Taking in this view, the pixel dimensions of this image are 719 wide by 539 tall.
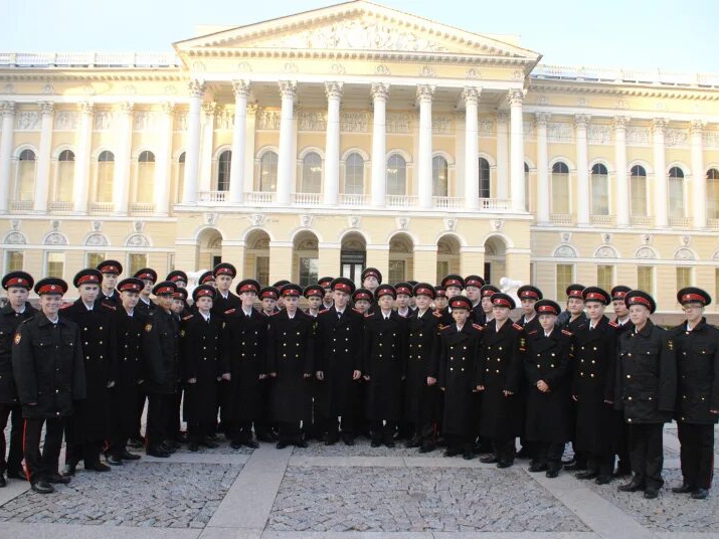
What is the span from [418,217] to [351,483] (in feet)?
88.2

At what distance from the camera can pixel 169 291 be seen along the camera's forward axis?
28.3 ft

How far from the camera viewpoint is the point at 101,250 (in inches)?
1481

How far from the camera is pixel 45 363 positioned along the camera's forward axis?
21.9ft

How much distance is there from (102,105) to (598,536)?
4074 cm

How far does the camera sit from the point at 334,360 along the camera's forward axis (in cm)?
952

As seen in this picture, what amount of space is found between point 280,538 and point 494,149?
35005 mm

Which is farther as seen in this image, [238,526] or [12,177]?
[12,177]

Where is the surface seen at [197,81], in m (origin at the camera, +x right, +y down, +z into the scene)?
(-9.55, -11.06, 33.54)

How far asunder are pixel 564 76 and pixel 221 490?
39276mm

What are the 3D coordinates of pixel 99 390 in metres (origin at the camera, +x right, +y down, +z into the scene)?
(-3.38, 1.57, 7.37)

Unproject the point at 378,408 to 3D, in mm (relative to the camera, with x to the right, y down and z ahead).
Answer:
(308, 2253, 9195)

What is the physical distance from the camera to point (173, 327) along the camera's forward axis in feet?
27.8

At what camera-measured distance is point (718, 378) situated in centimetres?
678

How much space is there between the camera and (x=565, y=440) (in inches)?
298

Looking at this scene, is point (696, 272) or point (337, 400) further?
point (696, 272)

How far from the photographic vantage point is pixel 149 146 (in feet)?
127

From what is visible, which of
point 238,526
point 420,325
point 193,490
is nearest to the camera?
point 238,526

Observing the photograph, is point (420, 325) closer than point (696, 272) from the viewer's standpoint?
Yes

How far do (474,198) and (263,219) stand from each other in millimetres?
12330

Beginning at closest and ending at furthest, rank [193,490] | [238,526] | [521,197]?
1. [238,526]
2. [193,490]
3. [521,197]

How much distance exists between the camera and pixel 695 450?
273 inches

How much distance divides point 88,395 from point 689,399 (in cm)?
748
